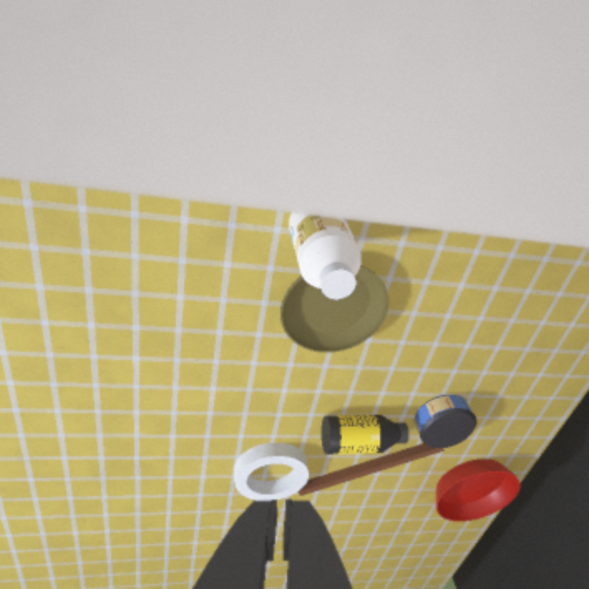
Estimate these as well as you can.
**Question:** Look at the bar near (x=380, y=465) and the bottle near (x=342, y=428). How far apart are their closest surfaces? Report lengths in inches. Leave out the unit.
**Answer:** 2.5

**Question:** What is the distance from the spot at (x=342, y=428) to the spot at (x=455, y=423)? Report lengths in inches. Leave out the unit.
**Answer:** 6.5

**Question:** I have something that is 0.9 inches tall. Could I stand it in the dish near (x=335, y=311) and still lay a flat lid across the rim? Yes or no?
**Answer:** No

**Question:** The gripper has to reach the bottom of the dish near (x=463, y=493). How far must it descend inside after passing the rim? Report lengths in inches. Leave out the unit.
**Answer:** 1.1

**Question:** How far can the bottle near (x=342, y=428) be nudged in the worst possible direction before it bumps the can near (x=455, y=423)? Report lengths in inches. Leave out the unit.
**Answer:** 0.8

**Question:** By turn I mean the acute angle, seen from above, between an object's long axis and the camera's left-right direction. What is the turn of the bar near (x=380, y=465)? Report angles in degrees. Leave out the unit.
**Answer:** 18

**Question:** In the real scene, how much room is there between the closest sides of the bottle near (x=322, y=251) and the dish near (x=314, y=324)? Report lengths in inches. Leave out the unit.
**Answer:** 0.5

